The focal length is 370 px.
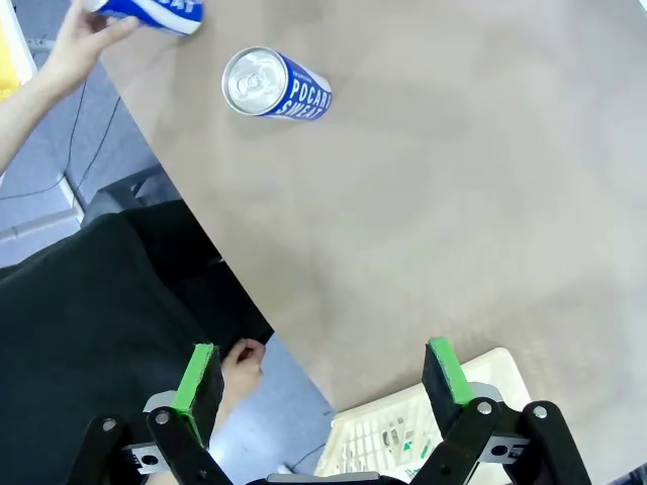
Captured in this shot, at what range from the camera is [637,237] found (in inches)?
11.86

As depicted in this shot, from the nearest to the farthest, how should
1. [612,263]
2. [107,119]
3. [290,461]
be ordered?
1. [612,263]
2. [107,119]
3. [290,461]

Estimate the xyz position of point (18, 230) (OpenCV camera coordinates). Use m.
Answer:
(-1.375, -0.083, 1.256)

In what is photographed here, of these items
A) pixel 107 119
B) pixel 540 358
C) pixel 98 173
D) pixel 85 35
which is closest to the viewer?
pixel 85 35

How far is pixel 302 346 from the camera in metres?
0.449

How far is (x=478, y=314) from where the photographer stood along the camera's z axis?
37.9cm

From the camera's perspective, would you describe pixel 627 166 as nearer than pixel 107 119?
Yes

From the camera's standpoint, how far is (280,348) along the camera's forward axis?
156.1 centimetres

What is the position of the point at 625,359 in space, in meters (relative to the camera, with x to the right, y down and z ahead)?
(0.389, 0.141, 0.339)

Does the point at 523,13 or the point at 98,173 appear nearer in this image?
the point at 523,13

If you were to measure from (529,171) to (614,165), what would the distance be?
10.4 centimetres

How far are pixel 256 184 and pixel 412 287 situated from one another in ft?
0.681

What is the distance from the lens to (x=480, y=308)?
37.6cm

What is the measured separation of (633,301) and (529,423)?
15.43 inches

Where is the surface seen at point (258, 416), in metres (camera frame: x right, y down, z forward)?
(-0.327, 0.859, 1.731)

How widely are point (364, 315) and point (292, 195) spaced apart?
0.520 feet

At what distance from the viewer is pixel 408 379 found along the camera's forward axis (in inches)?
16.70

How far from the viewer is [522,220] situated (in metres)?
0.338

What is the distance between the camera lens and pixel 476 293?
0.373m

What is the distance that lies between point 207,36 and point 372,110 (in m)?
0.216

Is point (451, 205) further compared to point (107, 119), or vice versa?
point (107, 119)

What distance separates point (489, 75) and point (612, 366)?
383mm

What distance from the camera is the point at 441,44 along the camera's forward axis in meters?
0.309
